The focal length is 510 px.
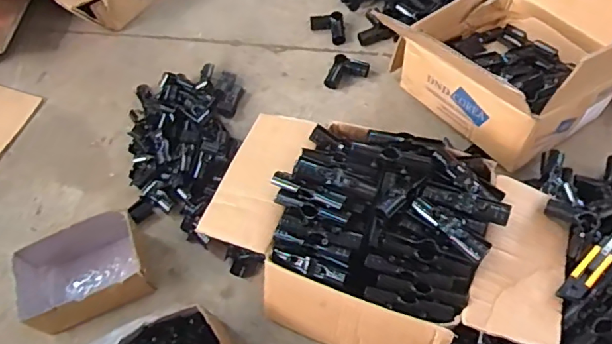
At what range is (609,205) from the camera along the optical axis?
0.810 m

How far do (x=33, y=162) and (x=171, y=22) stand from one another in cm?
47.9

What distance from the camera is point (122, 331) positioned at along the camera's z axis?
32.20 inches

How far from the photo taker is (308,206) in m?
0.806

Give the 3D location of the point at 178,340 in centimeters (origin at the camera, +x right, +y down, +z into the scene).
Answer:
(-20.8, 27.5, 82.7)

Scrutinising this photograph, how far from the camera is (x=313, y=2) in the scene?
4.177 ft

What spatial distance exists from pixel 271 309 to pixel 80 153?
0.592 m

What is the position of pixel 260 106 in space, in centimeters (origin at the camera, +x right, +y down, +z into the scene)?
(-10.2, -14.8, 114.6)

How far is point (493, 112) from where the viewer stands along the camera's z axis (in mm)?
907

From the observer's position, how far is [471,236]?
0.747m

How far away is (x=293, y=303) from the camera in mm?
819

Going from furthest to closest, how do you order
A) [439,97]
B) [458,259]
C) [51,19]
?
[51,19]
[439,97]
[458,259]

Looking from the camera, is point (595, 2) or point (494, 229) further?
point (595, 2)

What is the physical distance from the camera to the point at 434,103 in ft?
3.398

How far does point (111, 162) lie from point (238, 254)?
1.286 ft

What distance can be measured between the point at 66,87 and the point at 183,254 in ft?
1.854

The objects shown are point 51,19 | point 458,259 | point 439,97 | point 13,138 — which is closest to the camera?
point 458,259

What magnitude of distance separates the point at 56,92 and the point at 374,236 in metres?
0.896

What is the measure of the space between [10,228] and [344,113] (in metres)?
0.740

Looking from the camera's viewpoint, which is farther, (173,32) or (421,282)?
(173,32)

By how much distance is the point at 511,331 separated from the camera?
0.723m

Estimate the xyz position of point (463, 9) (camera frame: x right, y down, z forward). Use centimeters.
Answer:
(33.9, -34.8, 108.3)

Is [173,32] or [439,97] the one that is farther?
[173,32]
